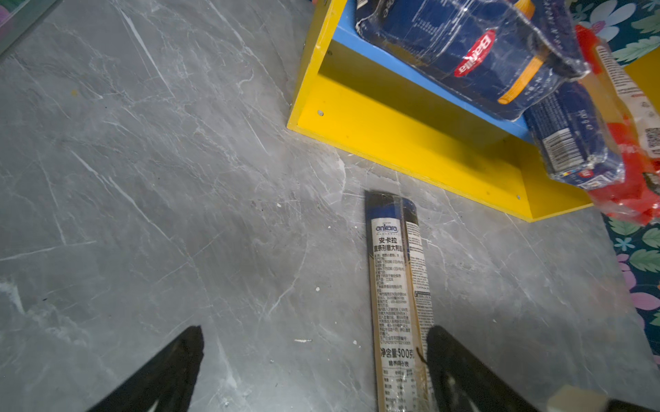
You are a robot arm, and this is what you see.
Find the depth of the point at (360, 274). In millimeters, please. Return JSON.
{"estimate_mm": 294}
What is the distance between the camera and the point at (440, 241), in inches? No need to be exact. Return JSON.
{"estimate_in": 14}
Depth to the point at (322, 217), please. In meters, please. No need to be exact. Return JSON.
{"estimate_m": 0.30}
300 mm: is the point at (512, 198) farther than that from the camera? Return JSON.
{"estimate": true}
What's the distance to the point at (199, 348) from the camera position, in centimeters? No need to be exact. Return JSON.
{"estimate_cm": 9}
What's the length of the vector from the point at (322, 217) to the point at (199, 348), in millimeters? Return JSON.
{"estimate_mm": 221}
